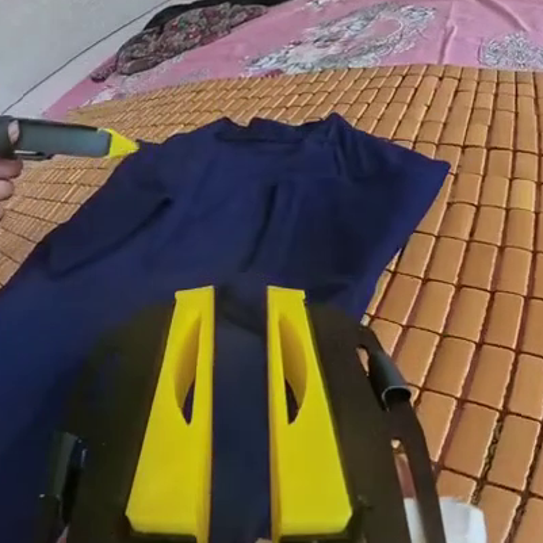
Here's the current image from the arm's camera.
Straight-line distance, point (x=512, y=433) to point (x=331, y=163)?
(A) 38.2 cm (B) 24.3 cm
(B)
Work out how far point (x=182, y=179) is from the camera's viewpoint.
(A) 36.8 cm (B) 18.8 cm
(A)
What is the depth value of point (x=497, y=197)?
(A) 24.0 cm (B) 11.9 cm (C) 5.9 cm (D) 2.9 cm
(A)
Say the depth of point (x=23, y=46).
(A) 84.8 cm (B) 126.2 cm
(A)
Point (x=512, y=433): less than 20 cm from camera?
(A) Yes (B) No
(A)
How long would a straight line from point (x=23, y=46) to point (x=213, y=161) be?
(A) 97.2 cm (B) 298.3 cm (C) 170.3 cm (D) 55.5 cm
(A)
what is the distance from camera to point (x=331, y=163) minus the distance to point (x=438, y=368)
(A) 26.7 cm (B) 13.2 cm
(B)
